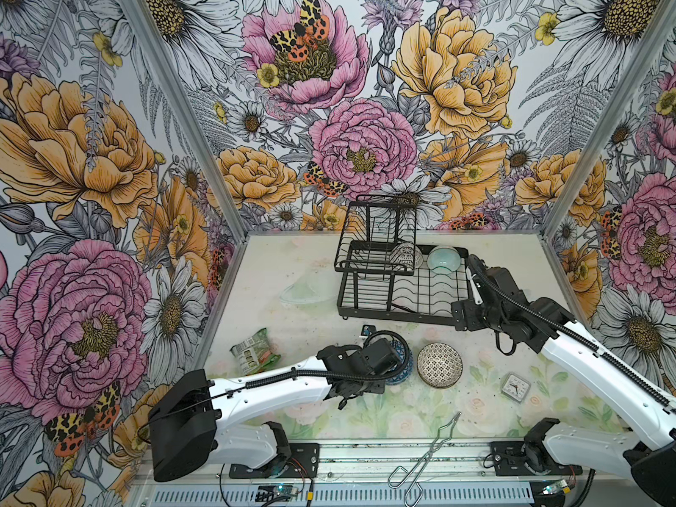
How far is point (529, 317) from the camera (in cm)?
51.9
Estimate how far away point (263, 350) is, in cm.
89.6
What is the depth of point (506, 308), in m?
0.572
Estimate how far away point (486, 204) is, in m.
1.187
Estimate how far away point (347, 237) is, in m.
0.883
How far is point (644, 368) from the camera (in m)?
0.826
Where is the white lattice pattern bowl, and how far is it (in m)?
(412, 257), 0.833 m
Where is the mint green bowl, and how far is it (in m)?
(437, 261), 1.095 m
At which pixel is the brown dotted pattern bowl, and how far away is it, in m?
(440, 365), 0.876 m
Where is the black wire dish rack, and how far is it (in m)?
(380, 266), 0.870 m
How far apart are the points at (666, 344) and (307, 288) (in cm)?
98.7
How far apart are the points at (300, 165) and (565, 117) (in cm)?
81.9
